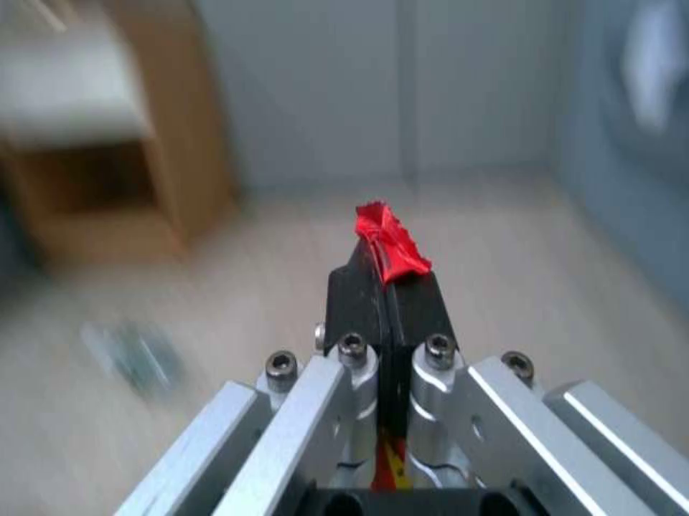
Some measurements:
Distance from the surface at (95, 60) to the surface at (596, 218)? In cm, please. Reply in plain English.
About 104.4cm apart.
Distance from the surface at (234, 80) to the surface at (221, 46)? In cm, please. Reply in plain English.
About 7.2cm apart.
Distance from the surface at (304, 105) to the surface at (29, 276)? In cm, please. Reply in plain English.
About 73.5cm apart.
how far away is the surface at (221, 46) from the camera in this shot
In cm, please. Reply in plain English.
Maybe 94.4cm.
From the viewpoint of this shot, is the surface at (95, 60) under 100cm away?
Yes.
